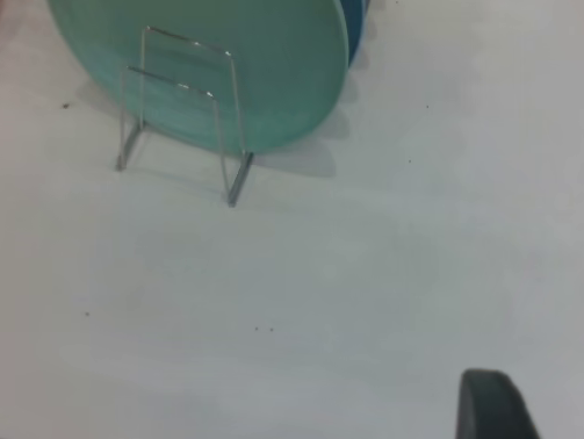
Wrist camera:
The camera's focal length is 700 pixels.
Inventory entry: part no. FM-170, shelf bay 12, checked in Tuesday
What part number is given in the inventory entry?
FM-170
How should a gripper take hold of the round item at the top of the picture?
Pinch it gently by its rim and lift it straight up until it clears the wire holder.
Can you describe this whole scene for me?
A green, plate-like disc stands upright in a thin wire rack near the top of the view, with something blue just behind it. The surface around them is pale and mostly empty apart from a few small dark specks. A blurry dark shape, likely part of the gripper, shows at the bottom right.
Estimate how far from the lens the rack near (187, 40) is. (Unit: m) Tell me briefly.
The rack near (187, 40) lies at roughly 0.459 m from the camera.
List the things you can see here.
Green plate-like disc, wire rack, blue object, dark gripper tip, pale surface
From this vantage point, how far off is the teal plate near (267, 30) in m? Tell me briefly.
The teal plate near (267, 30) sits 0.446 m from the camera.
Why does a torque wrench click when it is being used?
The click tells the user that the set tightening torque has been reached.
